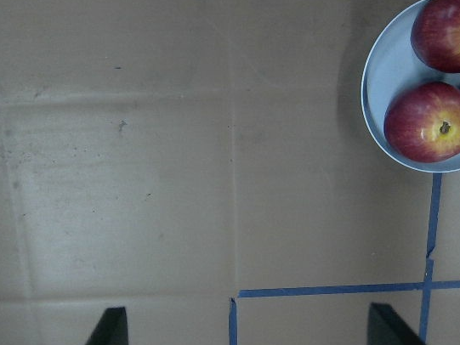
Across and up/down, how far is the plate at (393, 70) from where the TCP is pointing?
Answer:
Right: 173 mm / up: 139 mm
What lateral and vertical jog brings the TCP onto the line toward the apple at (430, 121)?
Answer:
Right: 185 mm / up: 85 mm
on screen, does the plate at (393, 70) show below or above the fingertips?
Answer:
Above
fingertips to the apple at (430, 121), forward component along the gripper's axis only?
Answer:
Approximately 216 mm
